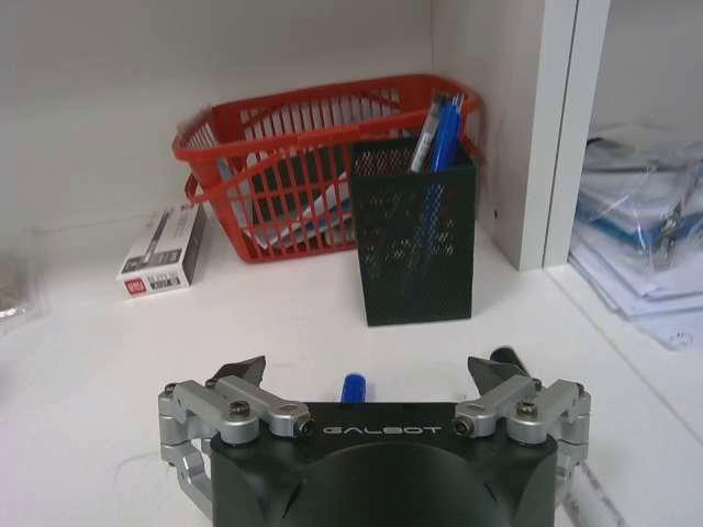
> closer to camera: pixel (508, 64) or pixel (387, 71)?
Pixel (508, 64)
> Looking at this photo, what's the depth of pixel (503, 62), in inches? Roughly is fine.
12 inches
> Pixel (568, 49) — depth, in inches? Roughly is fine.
10 inches
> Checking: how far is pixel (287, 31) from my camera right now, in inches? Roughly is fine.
17 inches
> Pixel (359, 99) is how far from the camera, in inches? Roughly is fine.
18 inches
